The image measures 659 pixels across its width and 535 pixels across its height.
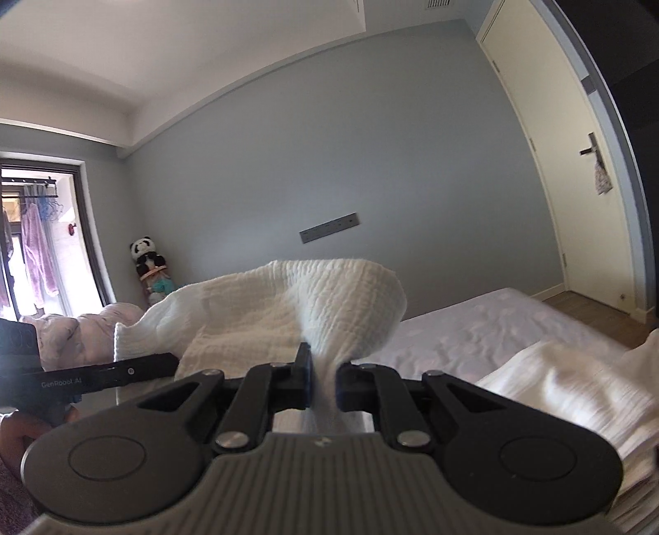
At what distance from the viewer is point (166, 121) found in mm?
2181

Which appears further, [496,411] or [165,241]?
[165,241]

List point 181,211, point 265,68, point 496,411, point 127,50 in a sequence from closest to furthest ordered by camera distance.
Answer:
1. point 496,411
2. point 127,50
3. point 265,68
4. point 181,211

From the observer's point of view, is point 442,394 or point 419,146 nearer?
point 442,394

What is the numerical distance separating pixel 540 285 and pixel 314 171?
191.5 cm

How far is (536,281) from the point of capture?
1949 millimetres

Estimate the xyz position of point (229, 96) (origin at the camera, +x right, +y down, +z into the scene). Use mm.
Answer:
(-768, -1484, 2136)

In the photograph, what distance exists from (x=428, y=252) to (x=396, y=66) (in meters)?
1.44

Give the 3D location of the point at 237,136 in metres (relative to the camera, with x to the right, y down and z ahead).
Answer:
(-0.669, -1.106, 2.178)

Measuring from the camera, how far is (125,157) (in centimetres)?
236.0

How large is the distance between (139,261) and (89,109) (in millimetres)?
1471

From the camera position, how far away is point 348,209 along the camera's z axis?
7.004 ft

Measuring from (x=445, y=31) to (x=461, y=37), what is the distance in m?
0.13

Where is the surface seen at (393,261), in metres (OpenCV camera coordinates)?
(0.485, -0.113, 2.124)

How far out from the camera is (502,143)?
6.033 feet

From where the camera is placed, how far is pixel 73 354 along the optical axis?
4.402 ft

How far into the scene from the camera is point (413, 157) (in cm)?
199.1

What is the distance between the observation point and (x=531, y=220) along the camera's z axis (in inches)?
74.30

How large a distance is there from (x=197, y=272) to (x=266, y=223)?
2.384 ft

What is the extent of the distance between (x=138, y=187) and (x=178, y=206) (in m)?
0.55

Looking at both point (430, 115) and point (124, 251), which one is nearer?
point (430, 115)

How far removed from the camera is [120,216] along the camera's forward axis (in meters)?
2.23

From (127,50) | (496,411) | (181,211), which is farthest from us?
(181,211)
